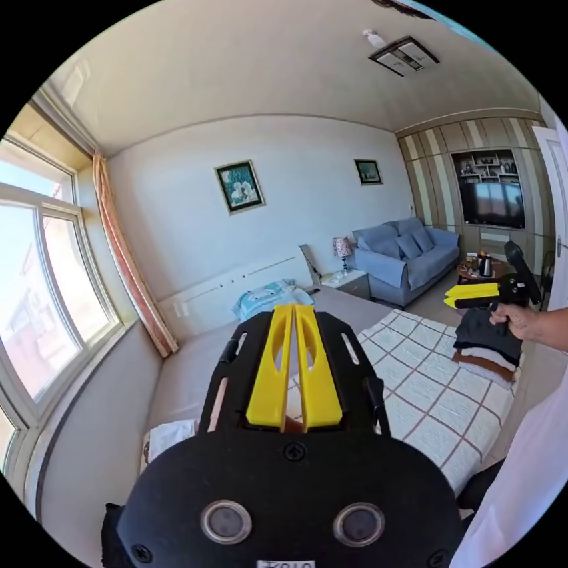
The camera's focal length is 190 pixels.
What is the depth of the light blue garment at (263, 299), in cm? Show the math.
Real size ≈ 74.9 cm
Opposite edges: (232, 307), (303, 290)
Size in pixels = √((303 − 232)² + (307 − 290)²) = 73 px
Depth = focal length × real size / size in pixels = 190 × 74.9 / 73 = 194.9 cm
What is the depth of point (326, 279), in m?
2.211
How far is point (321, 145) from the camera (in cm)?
185.8
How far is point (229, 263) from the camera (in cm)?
186.4
